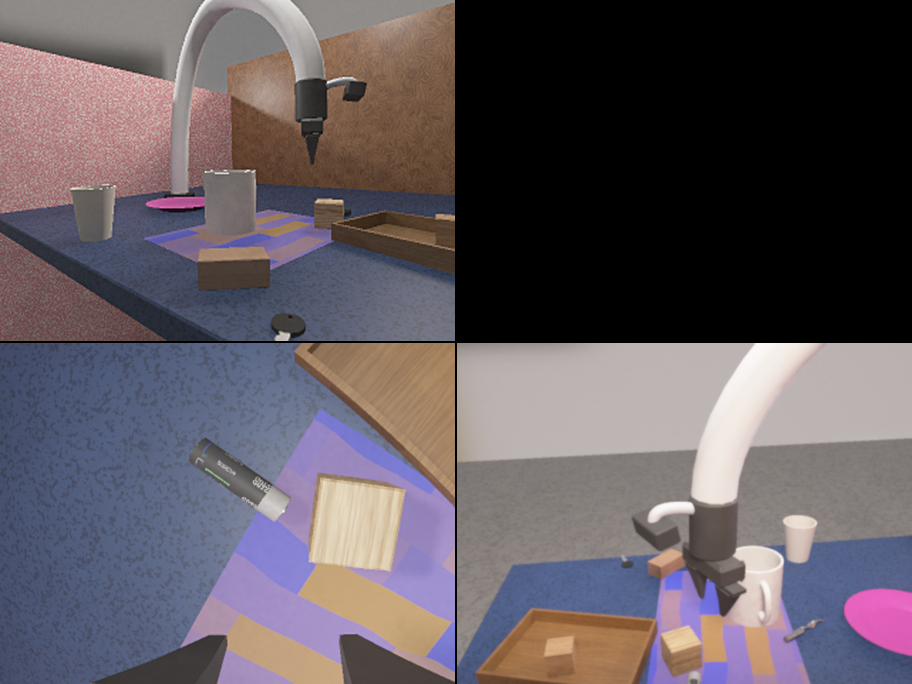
**Question:** Give the depth of the battery at pixel [239, 479] relative to the camera. Answer in cm. Digits only.
**Answer:** 20.6

**Question:** Can you tell if the cube at pixel [354, 522] is more than 7 centimetres away from the camera?
**Answer:** yes

**Question:** nearer the camera? the point at [383, 562] or the point at [65, 668]
**Answer:** point at [383, 562]

**Question:** Is the point at [142, 355] at less than 50 centimetres from the camera?
**Answer:** yes

**Question:** dist the cube at pixel [354, 522] to the point at [128, 553] (cm)? Digits only.
**Answer:** 16.1

**Question:** What distance is the point at [166, 352] from the camera at (cm)? Digits only.
**Answer:** 22.0

**Question:** Depth reading at the point at [120, 368] (cm)? Digits only.
**Answer:** 22.8

